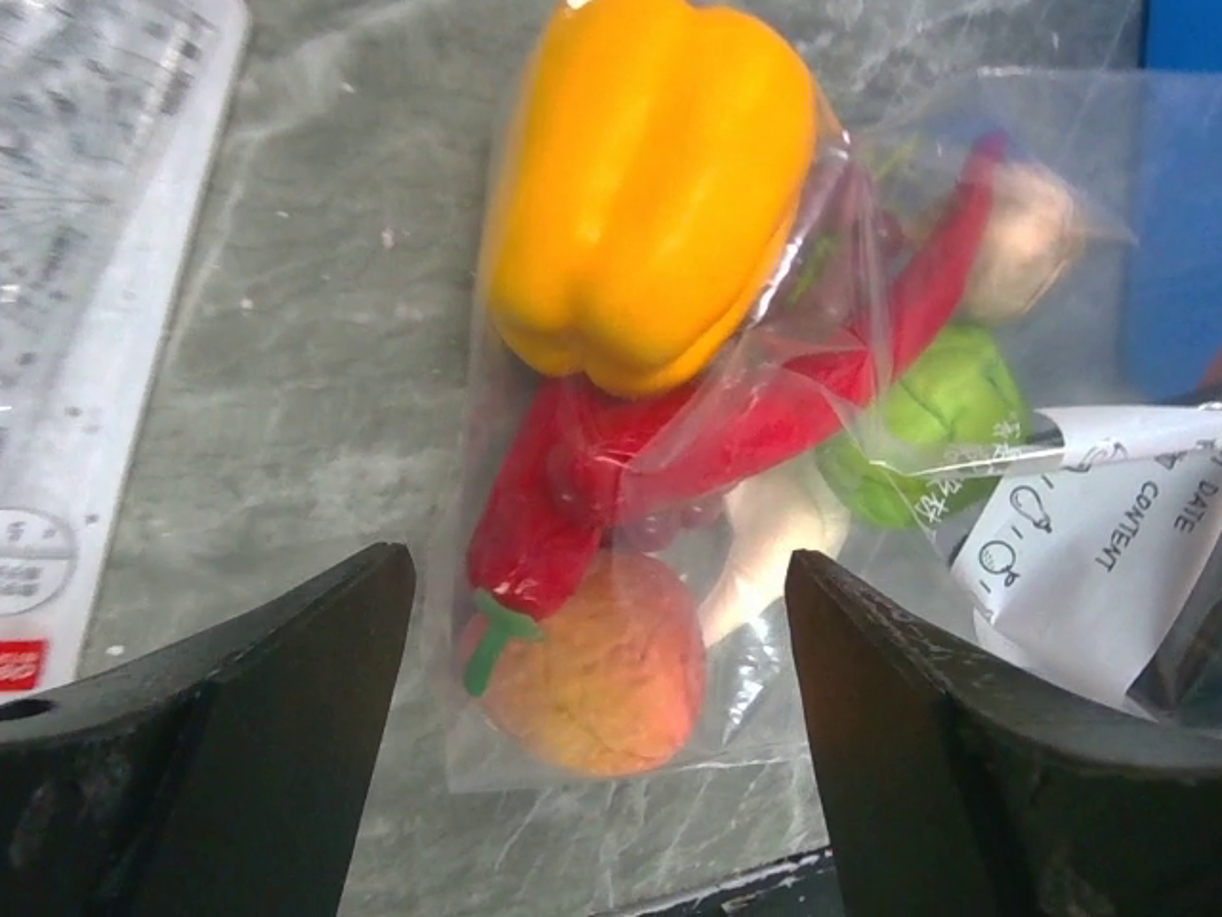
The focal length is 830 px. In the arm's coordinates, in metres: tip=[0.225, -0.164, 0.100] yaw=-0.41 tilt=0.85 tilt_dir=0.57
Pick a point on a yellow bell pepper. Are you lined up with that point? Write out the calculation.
Yellow bell pepper: at (669, 109)
Where the gripper would land if lowered vertically: (422, 463)
Error right in the picture ≈ 0.031 m
Error up in the picture ≈ 0.084 m
Picture right, in the arm's axes = (cos(yaw), sin(yaw)) = (cos(-0.41), sin(-0.41)) = (0.917, -0.399)
Picture up, in the arm's axes = (-sin(yaw), cos(yaw)) = (0.399, 0.917)
Move = error right × picture right + error up × picture up = 0.031 × (0.917, -0.399) + 0.084 × (0.399, 0.917) = (0.062, 0.065) m
Target = tip + move = (0.225, -0.164) + (0.062, 0.065) = (0.287, -0.099) m
Length of the move = √(0.062² + 0.065²) = 0.090 m
Lined up (within 0.02 m)? 0.090 ≥ 0.02, so no
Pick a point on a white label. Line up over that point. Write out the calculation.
White label: at (1079, 562)
Where the gripper would land if lowered vertically: (422, 463)
Error right in the picture ≈ 0.137 m
Error up in the picture ≈ -0.020 m
Picture right, in the arm's axes = (cos(yaw), sin(yaw)) = (cos(-0.41), sin(-0.41)) = (0.917, -0.399)
Picture up, in the arm's axes = (-sin(yaw), cos(yaw)) = (0.399, 0.917)
Move = error right × picture right + error up × picture up = 0.137 × (0.917, -0.399) + (-0.020) × (0.399, 0.917) = (0.118, -0.073) m
Target = tip + move = (0.225, -0.164) + (0.118, -0.073) = (0.343, -0.237) m
Length of the move = √(0.118² + (-0.073)²) = 0.139 m
Already lined up (within 0.02 m)? 0.139 ≥ 0.02, so no
